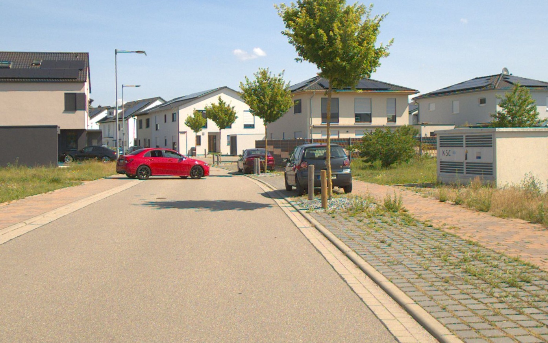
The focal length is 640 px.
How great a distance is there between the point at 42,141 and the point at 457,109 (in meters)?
39.9

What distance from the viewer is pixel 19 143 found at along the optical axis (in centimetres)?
4712

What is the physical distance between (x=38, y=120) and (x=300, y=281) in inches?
1845

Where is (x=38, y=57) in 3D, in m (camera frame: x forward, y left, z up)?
(53.54, 20.33, 9.37)

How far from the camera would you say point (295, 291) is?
6.81m

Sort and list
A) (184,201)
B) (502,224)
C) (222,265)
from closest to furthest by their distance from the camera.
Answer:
(222,265), (502,224), (184,201)

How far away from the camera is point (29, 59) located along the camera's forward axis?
174ft

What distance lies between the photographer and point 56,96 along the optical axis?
5001cm

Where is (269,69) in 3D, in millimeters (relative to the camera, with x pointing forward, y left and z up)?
(35235, 274, 5381)

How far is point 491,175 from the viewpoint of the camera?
1937cm

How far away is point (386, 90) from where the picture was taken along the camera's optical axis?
188 ft

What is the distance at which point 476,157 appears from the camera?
1997 centimetres

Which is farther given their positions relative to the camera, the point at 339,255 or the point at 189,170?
the point at 189,170

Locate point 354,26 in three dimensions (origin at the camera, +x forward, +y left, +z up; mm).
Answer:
(14771, -1862, 3202)

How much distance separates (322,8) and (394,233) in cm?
670

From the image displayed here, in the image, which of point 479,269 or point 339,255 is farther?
point 339,255

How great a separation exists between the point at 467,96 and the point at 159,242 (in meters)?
57.4

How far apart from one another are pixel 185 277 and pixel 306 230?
15.0 feet

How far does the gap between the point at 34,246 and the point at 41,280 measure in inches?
95.9

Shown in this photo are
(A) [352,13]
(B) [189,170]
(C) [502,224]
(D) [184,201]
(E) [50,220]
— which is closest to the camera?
(C) [502,224]

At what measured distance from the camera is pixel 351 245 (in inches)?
378

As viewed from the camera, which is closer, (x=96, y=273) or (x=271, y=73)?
(x=96, y=273)

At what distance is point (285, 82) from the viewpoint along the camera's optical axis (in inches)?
1389
